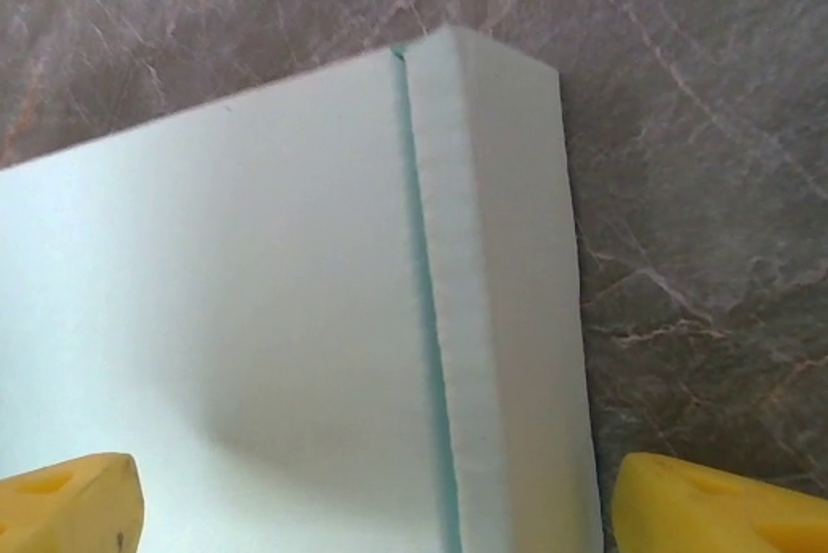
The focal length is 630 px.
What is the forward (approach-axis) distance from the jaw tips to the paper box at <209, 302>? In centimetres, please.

1.7 centimetres along the approach axis.

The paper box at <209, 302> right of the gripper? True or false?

False.

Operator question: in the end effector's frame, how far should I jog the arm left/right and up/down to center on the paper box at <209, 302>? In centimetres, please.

It's 2.7 centimetres left and 2.2 centimetres up in the gripper's frame.

